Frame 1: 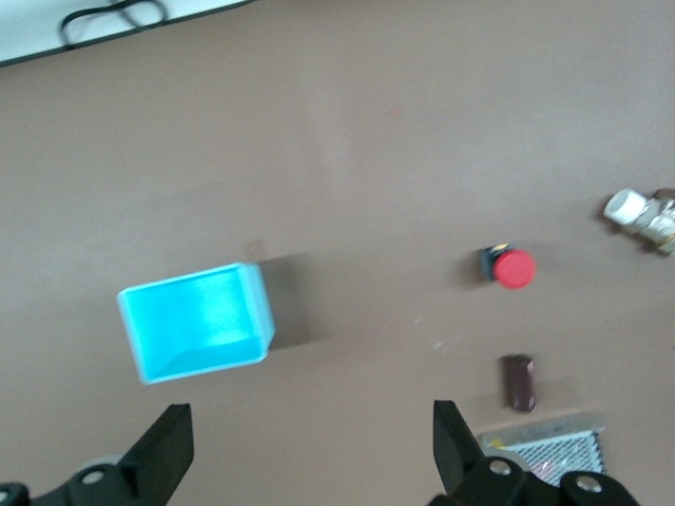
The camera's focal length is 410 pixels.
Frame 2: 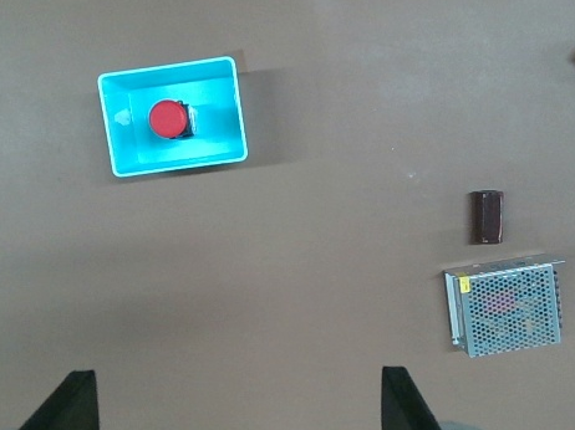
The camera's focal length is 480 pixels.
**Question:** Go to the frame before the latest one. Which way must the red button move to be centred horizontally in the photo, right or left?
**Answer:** left

